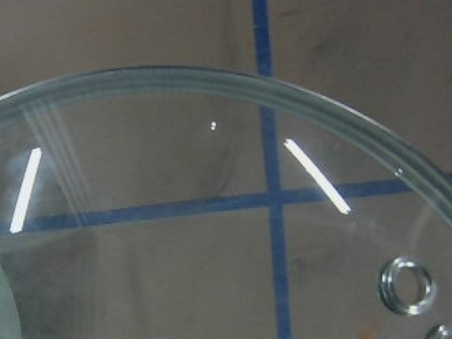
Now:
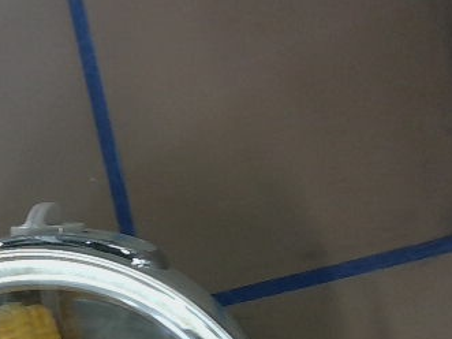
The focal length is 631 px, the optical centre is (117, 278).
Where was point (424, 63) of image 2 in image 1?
[201, 35]
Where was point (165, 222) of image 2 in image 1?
out of view
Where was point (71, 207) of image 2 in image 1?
out of view
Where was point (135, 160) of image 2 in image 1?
out of view
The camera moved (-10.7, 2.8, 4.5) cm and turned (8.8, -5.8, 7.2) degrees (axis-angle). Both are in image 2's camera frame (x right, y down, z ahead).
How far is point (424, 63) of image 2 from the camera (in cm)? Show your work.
Same point in image 1: (201, 35)
Lens distortion: small
Corrected for the turn = (201, 35) rotated by (-8.8, 5.8, -7.2) degrees = (237, 126)
Shift in x = 237 − 424 = -187 px
Pixels from centre = 237 − 117 = 120 px
Depth = (focal length × move right − pixels from centre × move ahead) ÷ shift = (631 × (-10.7) − 120 × 4.5) ÷ (-187) = (-6751.7 − 540) ÷ (-187) = -7291.7 ÷ (-187) = 39.0 cm
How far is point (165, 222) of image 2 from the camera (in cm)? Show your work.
Same point in image 1: out of view, so can't triangulate
Depth ≈ 40.5 cm
